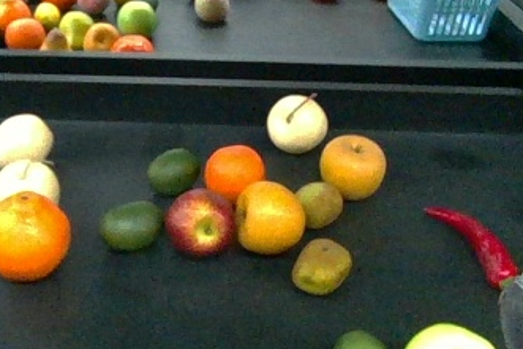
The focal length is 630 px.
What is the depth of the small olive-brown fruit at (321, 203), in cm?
76.7
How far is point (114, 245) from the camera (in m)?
0.746
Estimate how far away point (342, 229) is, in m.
0.793
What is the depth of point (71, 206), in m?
0.835
